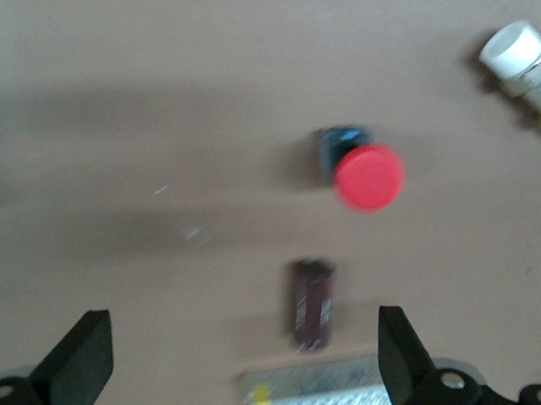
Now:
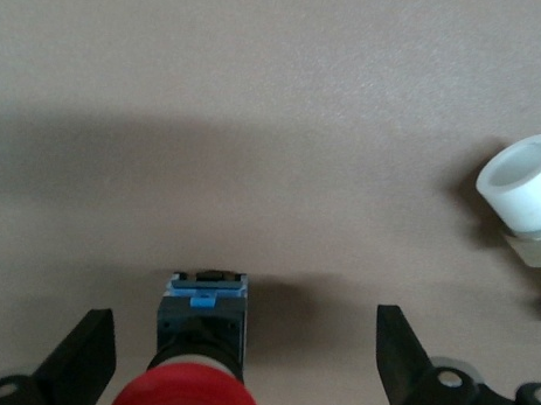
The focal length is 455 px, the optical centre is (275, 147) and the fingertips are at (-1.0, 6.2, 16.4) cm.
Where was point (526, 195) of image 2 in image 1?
[506, 57]
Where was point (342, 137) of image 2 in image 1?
[402, 41]
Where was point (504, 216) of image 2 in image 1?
[495, 72]
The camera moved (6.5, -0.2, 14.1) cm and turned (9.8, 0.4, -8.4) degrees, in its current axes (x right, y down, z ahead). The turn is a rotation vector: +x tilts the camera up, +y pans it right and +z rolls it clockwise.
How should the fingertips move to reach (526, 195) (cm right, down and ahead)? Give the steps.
Same point in image 1: (506, 57)
Lens distortion: small
Corrected for the turn = (506, 57) rotated by (-9.8, -0.4, 8.4) degrees = (504, 170)
Disparity in y = 170 - 195 = -25 px
Pixels from centre = 170 - 147 = 23 px
Depth = (focal length × move down - pixels from centre × move ahead) / disparity = (455 × (-0.2) - 23 × 14.1) / (-25) = (-91 - 324.3) / (-25) = -415.3 / (-25) = 16.6 cm
Right of the camera = (x - centre x) × depth / focal length = (526 - 275) × 16.6 / 455 = 9.2 cm
Down from the camera = (y - centre y) × depth / focal length = (195 - 147) × 16.6 / 455 = 1.8 cm
Offset = (right, down, depth) - fingertips = (9.2, 1.8, 16.6) - (-1.0, 6.2, 16.4) = (10.2, -4.4, 0.2) cm
Would closing now pinch that exact spot? no
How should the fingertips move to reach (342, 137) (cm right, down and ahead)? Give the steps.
Same point in image 1: (402, 41)
Lens distortion: small
Corrected for the turn = (402, 41) rotated by (-9.8, -0.4, 8.4) degrees = (404, 139)
Disparity in x = 404 - 342 = 62 px
Pixels from centre = 404 - 275 = 129 px
Depth = (focal length × move right - pixels from centre × move ahead) / disparity = (455 × 6.5 - 129 × 14.1) / 62 = (2957.5 - 1818.9) / 62 = 1138.6 / 62 = 18.4 cm
Right of the camera = (x - centre x) × depth / focal length = (342 - 275) × 18.4 / 455 = 2.7 cm
Down from the camera = (y - centre y) × depth / focal length = (137 - 147) × 18.4 / 455 = -0.4 cm
Offset = (right, down, depth) - fingertips = (2.7, -0.4, 18.4) - (-1.0, 6.2, 16.4) = (3.7, -6.6, 2.0) cm
Would closing now pinch that exact spot? no
